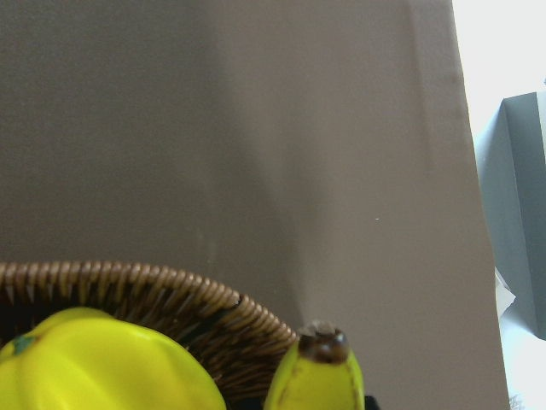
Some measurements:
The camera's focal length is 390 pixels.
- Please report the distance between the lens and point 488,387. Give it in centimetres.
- 26.2 cm or so.
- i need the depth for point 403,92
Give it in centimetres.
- Looks like 22.6 cm.
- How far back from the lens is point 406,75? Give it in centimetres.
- The depth is 22.6 cm.
